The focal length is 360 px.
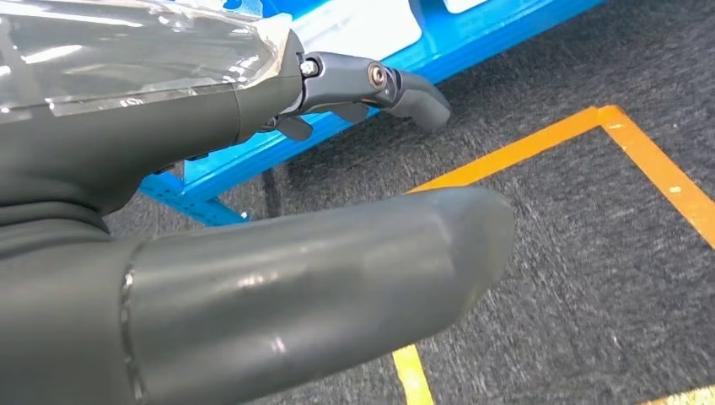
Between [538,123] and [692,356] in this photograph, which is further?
[538,123]

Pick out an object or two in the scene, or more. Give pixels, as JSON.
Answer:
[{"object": "blue metal shelf", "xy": [497, 42]}]

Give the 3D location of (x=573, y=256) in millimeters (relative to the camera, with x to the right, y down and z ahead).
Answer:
(232, 54, 392)

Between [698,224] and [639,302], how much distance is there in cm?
10.0

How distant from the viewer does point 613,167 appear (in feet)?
1.345

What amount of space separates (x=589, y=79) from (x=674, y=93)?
0.292 feet

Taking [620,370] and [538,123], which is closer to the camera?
[620,370]

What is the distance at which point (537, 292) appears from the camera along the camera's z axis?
391 mm

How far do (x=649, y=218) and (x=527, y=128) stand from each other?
0.569ft

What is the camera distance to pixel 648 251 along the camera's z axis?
368 millimetres

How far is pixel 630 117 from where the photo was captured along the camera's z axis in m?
0.434

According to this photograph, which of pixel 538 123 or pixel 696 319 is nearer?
pixel 696 319

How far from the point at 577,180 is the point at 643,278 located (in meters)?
0.122

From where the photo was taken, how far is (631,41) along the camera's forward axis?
0.459 meters

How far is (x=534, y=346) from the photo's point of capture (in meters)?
0.373

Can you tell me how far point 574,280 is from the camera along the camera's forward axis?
0.383 metres

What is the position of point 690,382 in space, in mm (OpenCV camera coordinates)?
(295, 158, 322)

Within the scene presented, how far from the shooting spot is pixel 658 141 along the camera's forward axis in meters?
0.413
